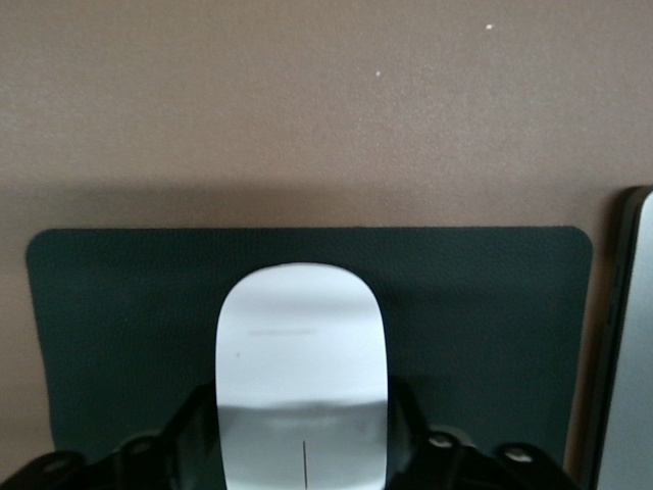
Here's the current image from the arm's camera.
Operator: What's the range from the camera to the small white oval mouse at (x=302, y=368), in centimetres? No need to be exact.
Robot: 13 centimetres
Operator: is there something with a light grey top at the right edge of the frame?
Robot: Yes, a flat object with a light grey top and dark side is partly visible there.
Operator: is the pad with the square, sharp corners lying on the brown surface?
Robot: The pad is on the brown surface, but its corners are rounded, not sharp.
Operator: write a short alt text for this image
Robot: A white computer mouse on a dark green mouse pad, with black gripper parts at the bottom edge.
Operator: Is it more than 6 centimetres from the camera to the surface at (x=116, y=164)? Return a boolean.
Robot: True
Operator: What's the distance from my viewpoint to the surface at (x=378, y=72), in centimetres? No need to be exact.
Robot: 13 centimetres
